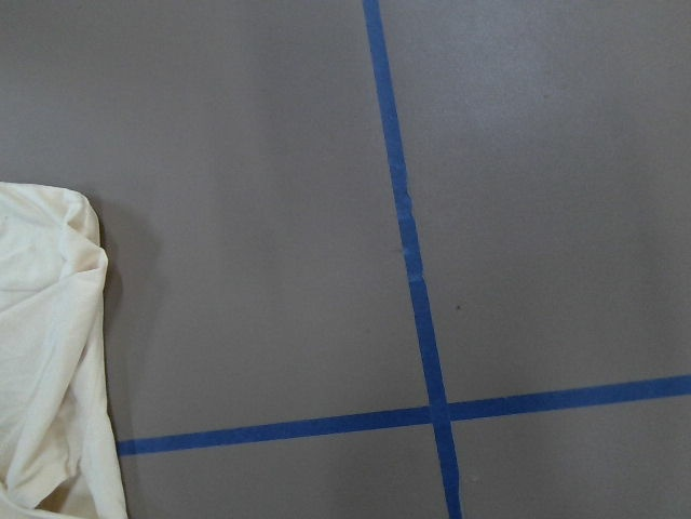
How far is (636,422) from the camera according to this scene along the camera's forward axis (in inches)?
10.25

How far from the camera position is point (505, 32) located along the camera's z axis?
11.59 inches

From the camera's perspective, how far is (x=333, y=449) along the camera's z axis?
0.977 feet

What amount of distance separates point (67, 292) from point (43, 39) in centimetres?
20.4

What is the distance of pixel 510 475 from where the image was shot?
0.27 m

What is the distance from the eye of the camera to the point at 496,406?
27.8cm

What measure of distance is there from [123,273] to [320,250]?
0.14 m

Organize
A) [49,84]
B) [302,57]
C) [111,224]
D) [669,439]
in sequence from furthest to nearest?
[49,84] > [111,224] > [302,57] > [669,439]

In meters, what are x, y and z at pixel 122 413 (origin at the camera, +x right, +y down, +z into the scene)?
(-0.150, 0.104, 0.333)

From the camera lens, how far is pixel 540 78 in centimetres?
28.7

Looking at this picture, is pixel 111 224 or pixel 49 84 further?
pixel 49 84

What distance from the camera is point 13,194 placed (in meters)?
0.37

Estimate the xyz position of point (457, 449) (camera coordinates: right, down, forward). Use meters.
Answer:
(0.062, 0.107, 0.281)

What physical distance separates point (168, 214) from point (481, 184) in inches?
8.07

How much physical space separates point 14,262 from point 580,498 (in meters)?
0.40

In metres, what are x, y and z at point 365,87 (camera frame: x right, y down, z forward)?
(0.012, -0.107, 0.313)

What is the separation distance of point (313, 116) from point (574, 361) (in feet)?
0.69

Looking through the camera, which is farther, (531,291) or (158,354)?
(158,354)

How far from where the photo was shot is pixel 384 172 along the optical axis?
1.000 ft

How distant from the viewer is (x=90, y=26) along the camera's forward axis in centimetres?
37.0

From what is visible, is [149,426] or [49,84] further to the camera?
[49,84]

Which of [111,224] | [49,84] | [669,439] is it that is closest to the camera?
[669,439]

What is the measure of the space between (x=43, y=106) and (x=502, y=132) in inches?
13.06
